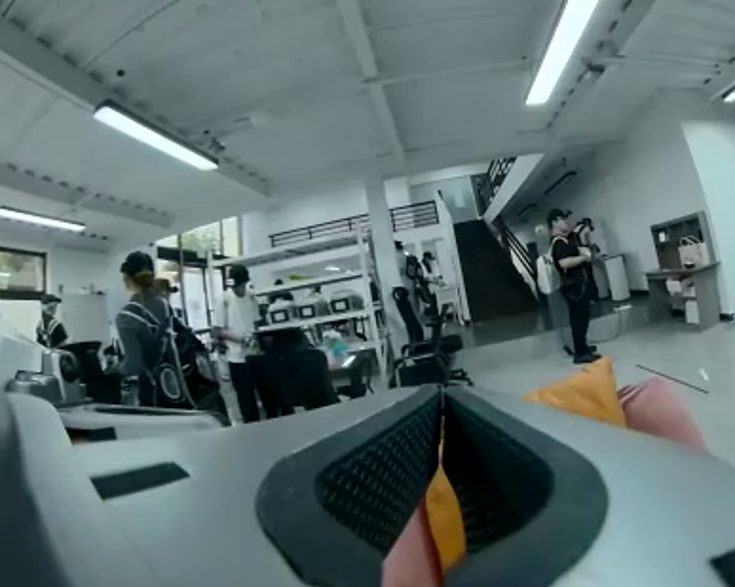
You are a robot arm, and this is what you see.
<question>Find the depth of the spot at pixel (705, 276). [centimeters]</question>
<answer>Roughly 168.6 centimeters from the viewpoint.</answer>
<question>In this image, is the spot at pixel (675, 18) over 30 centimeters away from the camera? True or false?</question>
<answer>True.</answer>
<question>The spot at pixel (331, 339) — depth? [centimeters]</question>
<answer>That's 268.5 centimeters.</answer>
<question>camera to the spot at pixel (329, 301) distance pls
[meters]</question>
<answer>Somewhere near 3.332 meters.</answer>
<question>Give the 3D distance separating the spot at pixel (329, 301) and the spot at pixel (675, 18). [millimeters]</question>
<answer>approx 4329 millimeters</answer>
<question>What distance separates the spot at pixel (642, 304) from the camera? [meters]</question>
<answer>2.619 meters.</answer>
